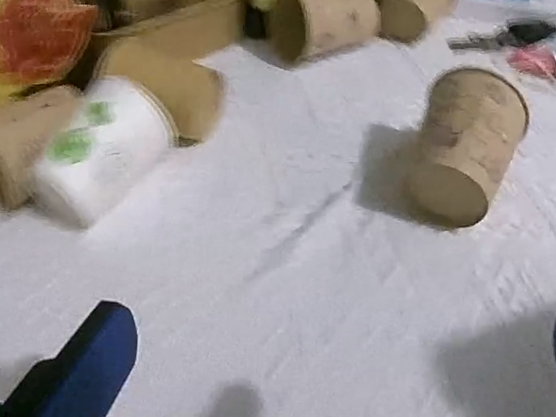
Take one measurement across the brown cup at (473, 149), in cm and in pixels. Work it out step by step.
True size ≈ 6.1 cm
Edges: (417, 131), (511, 162)
Size in pixels = √((511 − 417)² + (162 − 131)²) = 99 px
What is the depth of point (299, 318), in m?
0.25
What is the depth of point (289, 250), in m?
0.29
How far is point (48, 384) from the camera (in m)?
0.07
